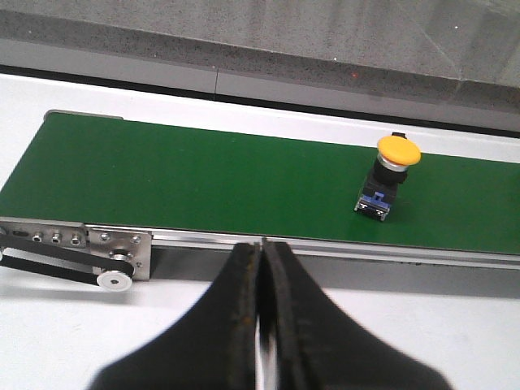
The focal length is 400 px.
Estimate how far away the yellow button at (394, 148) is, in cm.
34.7
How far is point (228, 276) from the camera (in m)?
0.095
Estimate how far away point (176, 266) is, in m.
0.392
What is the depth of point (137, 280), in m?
0.374
